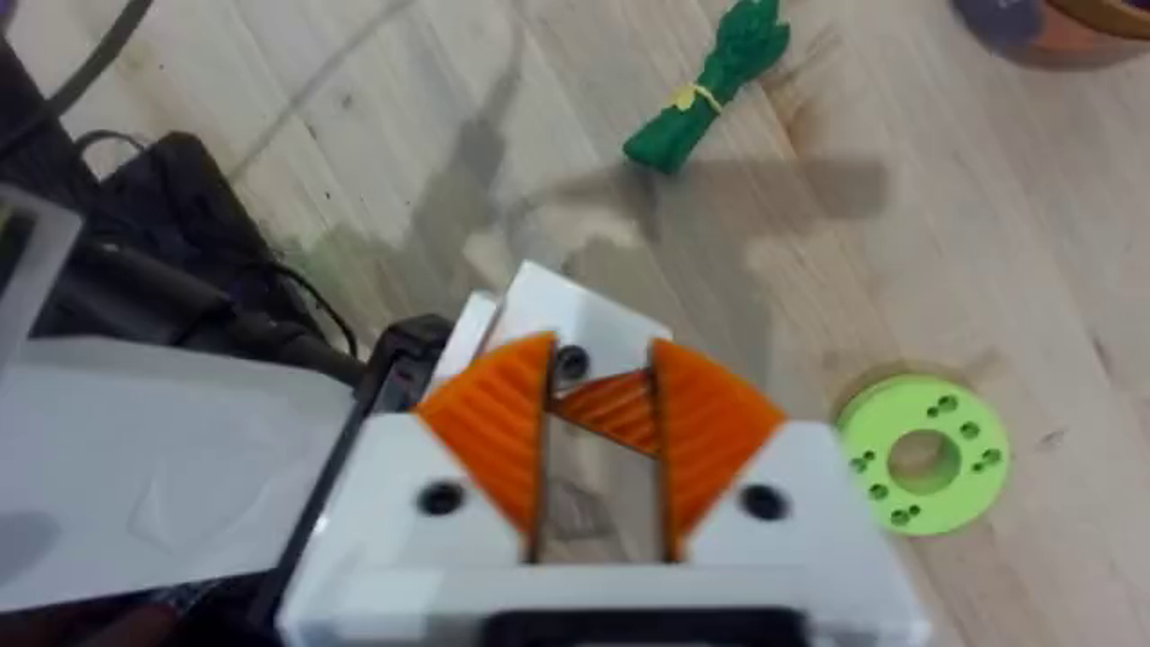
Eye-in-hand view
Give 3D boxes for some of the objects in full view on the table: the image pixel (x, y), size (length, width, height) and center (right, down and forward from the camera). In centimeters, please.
- lime green plastic disc: [967, 471], [9.2, 7.7, 2.0], [19.1, 6.9, 36.2] cm

